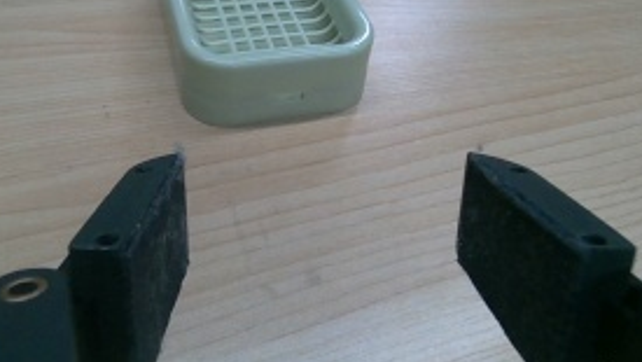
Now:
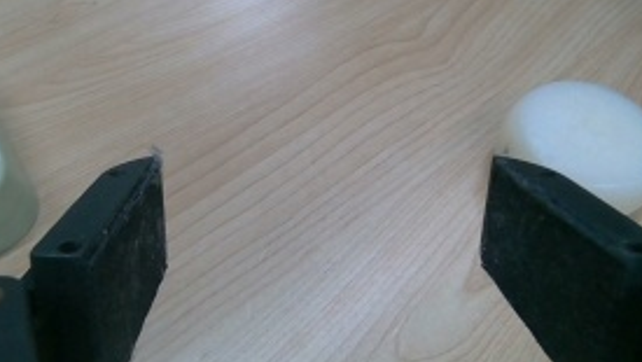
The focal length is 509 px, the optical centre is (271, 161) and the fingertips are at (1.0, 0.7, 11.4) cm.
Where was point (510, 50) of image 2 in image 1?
out of view
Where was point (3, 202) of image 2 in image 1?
[349, 65]
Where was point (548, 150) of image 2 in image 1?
out of view
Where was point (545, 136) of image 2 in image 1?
out of view
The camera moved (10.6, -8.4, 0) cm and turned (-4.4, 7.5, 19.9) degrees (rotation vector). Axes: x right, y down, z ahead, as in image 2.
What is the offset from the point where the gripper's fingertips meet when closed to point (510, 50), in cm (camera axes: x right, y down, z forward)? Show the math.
Same point in image 1: out of view, so can't triangulate
Estimated depth ≈ 29.8 cm
Right of the camera = (x − centre x) × depth ÷ focal length = (510 − 271) × 29.8 ÷ 509 = 14.0 cm
Down from the camera = (y − centre y) × depth ÷ focal length = (50 − 161) × 29.8 ÷ 509 = -6.5 cm
Offset = (right, down, depth) − fingertips = (14.0, -6.5, 29.8) − (1.0, 0.7, 11.4) = (13.0, -7.2, 18.4) cm
Between the fingers? no
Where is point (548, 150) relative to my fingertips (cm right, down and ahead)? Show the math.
Same point in image 1: out of view, so can't triangulate
Estimated depth ≈ 21.1 cm
Right of the camera = (x − centre x) × depth ÷ focal length = (548 − 271) × 21.1 ÷ 509 = 11.5 cm
Down from the camera = (y − centre y) × depth ÷ focal length = (150 − 161) × 21.1 ÷ 509 = -0.5 cm
Offset = (right, down, depth) − fingertips = (11.5, -0.5, 21.1) − (1.0, 0.7, 11.4) = (10.5, -1.2, 9.7) cm
Between the fingers? no
